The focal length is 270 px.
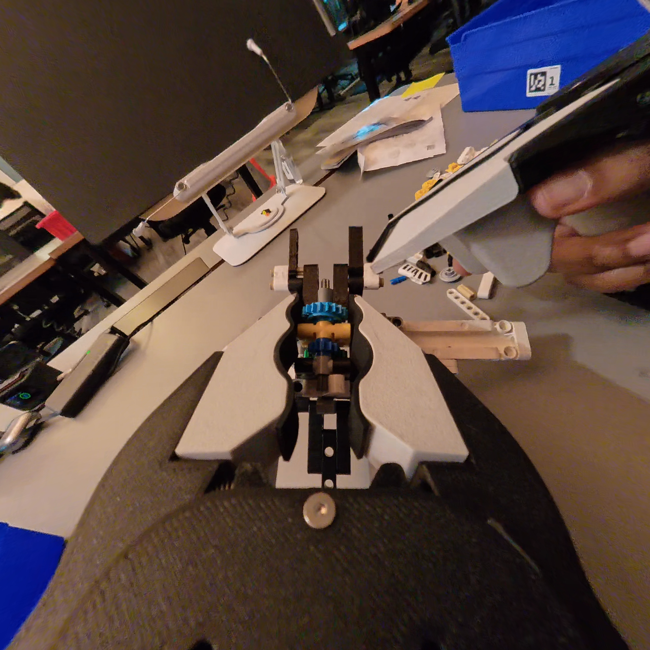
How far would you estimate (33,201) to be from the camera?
1.73 m

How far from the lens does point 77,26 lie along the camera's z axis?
1.037 feet

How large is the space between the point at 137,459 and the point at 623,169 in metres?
0.18

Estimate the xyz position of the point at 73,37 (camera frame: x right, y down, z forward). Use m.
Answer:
(-0.292, -0.334, 0.317)

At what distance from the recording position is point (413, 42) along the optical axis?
210.4 cm

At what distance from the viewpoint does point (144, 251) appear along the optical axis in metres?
3.69

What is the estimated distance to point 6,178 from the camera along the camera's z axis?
2.20 metres

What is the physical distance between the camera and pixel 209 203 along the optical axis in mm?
439

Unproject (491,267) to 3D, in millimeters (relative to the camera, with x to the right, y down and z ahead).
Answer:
(78, -27, 128)

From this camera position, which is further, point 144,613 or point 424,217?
point 424,217

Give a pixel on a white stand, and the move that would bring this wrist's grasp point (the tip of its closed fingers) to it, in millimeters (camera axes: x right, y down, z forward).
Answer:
(271, 214), offset (-103, -196, 367)

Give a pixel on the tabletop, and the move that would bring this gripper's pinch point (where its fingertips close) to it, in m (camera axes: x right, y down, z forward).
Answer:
(176, 337), offset (-0.226, 0.034, 0.261)

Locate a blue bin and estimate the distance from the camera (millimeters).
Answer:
[548, 49], 319 millimeters

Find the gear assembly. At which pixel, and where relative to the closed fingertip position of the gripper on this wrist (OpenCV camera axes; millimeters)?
(323, 316), offset (-1, 10, -26)

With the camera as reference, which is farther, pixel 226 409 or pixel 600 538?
pixel 600 538

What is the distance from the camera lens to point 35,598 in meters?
0.22

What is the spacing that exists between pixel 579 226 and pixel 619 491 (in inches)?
5.30

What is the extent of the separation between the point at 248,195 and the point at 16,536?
3.42 m

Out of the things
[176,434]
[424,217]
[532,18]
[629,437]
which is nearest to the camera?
[176,434]

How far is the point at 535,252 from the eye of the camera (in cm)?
12.4

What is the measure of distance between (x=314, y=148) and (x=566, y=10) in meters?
3.52
